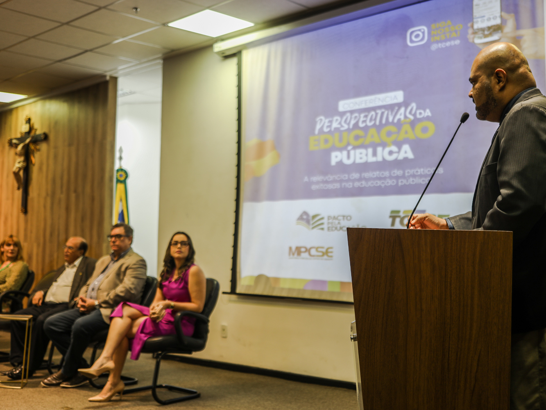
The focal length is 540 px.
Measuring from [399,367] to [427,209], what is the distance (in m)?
2.57

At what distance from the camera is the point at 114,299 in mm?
4107

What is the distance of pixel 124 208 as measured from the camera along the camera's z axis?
268 inches

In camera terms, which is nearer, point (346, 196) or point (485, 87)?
point (485, 87)

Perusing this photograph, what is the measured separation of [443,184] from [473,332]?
2546 millimetres

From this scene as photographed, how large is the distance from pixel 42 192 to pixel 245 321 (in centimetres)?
397

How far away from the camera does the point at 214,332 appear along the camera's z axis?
16.6 ft

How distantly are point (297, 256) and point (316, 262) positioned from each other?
7.7 inches

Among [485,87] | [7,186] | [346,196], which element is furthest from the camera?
[7,186]

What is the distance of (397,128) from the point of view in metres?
3.97

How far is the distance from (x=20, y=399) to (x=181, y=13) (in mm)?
3249

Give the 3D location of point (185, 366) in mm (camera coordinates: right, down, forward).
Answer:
(-811, 1492, 5052)

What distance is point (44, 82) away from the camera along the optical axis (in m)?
6.88

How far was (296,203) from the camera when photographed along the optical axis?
4.52 metres

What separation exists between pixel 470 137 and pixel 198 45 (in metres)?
2.96

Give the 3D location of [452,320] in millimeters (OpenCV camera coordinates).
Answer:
(440, 282, 1321)

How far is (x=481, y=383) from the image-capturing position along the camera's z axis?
1.30m

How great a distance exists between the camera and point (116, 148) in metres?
8.46

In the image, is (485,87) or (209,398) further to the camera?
(209,398)

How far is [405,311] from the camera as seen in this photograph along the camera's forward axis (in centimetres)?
135

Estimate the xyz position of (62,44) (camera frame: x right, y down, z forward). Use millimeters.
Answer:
(-2112, -1609, 5501)

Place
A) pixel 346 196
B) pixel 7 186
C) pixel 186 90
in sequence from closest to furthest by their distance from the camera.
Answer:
pixel 346 196 → pixel 186 90 → pixel 7 186
